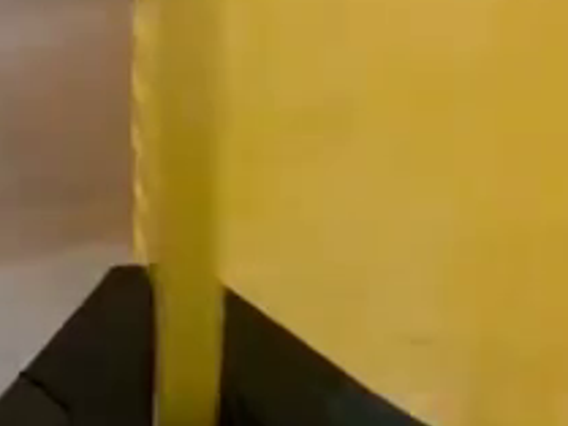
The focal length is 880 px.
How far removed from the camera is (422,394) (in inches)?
7.50

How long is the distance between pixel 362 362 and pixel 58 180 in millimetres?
70

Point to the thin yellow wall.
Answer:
[183,145]

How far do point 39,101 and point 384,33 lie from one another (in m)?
0.07

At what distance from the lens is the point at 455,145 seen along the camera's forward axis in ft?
0.59

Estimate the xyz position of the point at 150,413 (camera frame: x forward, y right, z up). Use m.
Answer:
(0.072, -0.011, -0.016)

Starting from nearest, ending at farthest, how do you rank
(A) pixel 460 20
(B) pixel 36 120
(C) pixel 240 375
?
(C) pixel 240 375 → (B) pixel 36 120 → (A) pixel 460 20

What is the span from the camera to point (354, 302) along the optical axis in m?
0.18

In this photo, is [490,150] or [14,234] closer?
[14,234]

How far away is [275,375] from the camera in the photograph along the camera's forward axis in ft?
0.25

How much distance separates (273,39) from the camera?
0.16 metres

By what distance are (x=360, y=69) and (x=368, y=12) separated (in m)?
0.01

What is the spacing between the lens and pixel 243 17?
160mm

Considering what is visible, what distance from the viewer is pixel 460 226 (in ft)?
0.61

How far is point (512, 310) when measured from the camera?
193 millimetres

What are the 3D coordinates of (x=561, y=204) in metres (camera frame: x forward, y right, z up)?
(0.191, 0.053, 0.002)

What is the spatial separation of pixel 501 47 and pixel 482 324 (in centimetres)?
5.5
